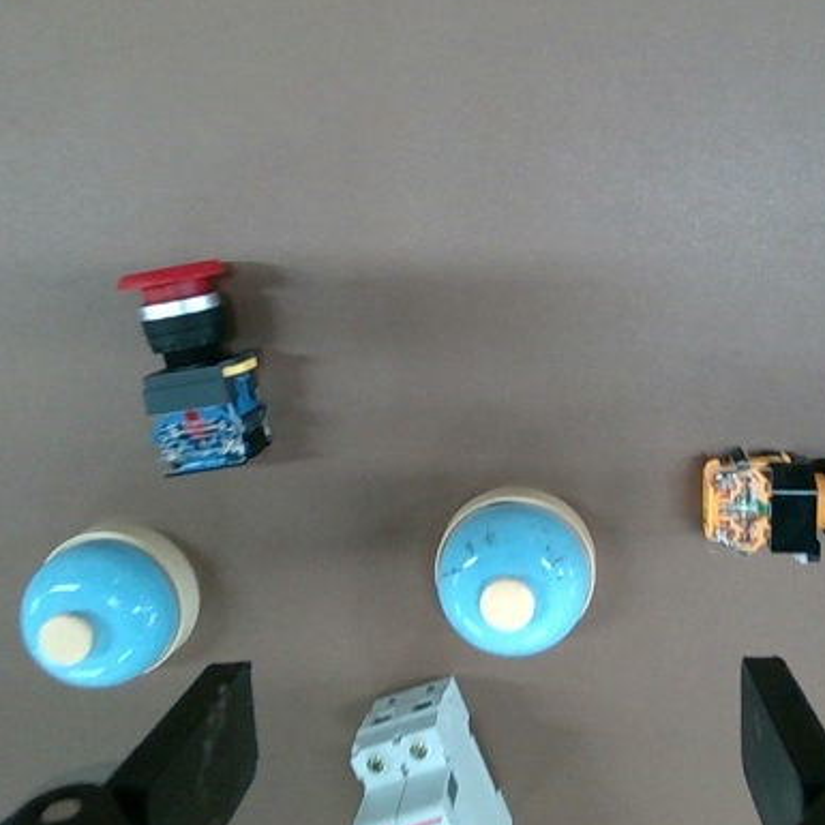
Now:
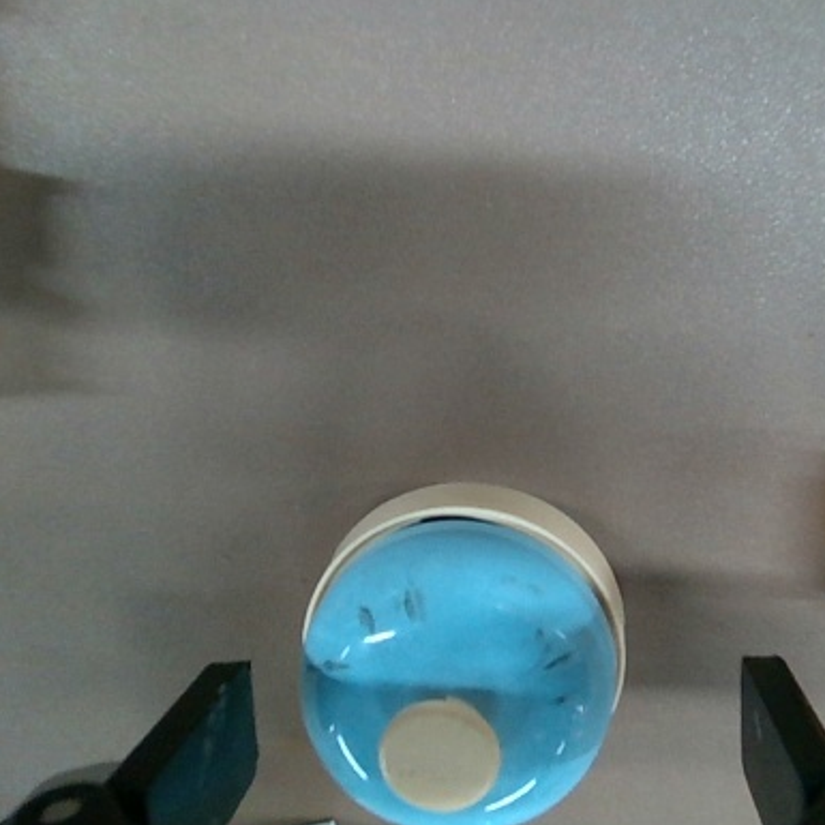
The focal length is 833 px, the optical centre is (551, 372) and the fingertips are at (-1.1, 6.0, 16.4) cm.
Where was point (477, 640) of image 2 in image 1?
[521, 553]
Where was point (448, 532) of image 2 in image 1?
[505, 508]
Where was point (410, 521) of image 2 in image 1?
[486, 505]
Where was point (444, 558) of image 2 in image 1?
[504, 519]
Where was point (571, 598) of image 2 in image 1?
[562, 534]
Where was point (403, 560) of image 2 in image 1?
[485, 521]
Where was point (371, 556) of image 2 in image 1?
[469, 521]
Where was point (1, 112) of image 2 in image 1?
[279, 324]
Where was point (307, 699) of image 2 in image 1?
[442, 588]
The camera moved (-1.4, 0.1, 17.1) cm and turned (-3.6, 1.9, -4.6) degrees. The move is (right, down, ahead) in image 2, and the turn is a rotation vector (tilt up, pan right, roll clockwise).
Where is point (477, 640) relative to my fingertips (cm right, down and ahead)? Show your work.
Same point in image 1: (521, 553)
Lens distortion: small
With the camera's turn undone = (521, 553) rotated by (3.6, -1.9, 4.6) degrees = (482, 495)
Shift in y = 495 - 640 = -145 px
Pixels from centre = 495 - 372 = 123 px
Depth = (focal length * move down - pixels from centre * move ahead) / shift = (833 * 0.1 - 123 * 17.1) / (-145) = (83.3 - 2103.3) / (-145) = -2020 / (-145) = 13.9 cm
Right of the camera = (x - centre x) * depth / focal length = (477 - 551) * 13.9 / 833 = -1.2 cm
Down from the camera = (y - centre y) * depth / focal length = (640 - 372) * 13.9 / 833 = 4.5 cm
From the fingertips = (right, down, depth) - fingertips = (-1.2, 4.5, 13.9) - (-1.1, 6.0, 16.4) = (-0.1, -1.5, -2.5) cm
Is that point where the fingertips would close? maybe
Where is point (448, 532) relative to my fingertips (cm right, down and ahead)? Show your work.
Same point in image 1: (505, 508)
Lens distortion: small
With the camera's turn undone = (505, 508) rotated by (3.6, -1.9, 4.6) degrees = (469, 450)
Shift in y = 450 - 532 = -82 px
Pixels from centre = 450 - 372 = 78 px
Depth = (focal length * move down - pixels from centre * move ahead) / shift = (833 * 0.1 - 78 * 17.1) / (-82) = (83.3 - 1333.8) / (-82) = -1250.5 / (-82) = 15.2 cm
Right of the camera = (x - centre x) * depth / focal length = (448 - 551) * 15.2 / 833 = -1.9 cm
Down from the camera = (y - centre y) * depth / focal length = (532 - 372) * 15.2 / 833 = 2.9 cm
From the fingertips = (right, down, depth) - fingertips = (-1.9, 2.9, 15.2) - (-1.1, 6.0, 16.4) = (-0.8, -3.1, -1.2) cm
Is that point where the fingertips would close? no
